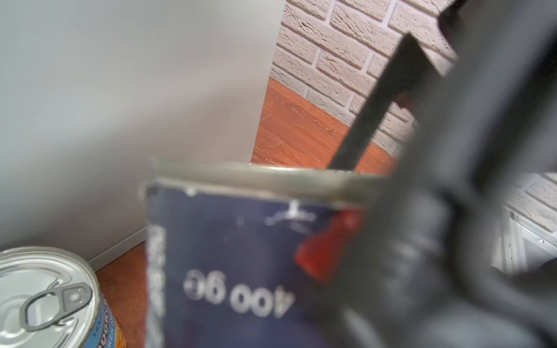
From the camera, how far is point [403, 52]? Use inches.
About 4.2 inches
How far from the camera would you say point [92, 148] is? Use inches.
About 8.1 inches
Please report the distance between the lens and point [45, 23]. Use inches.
About 5.9 inches
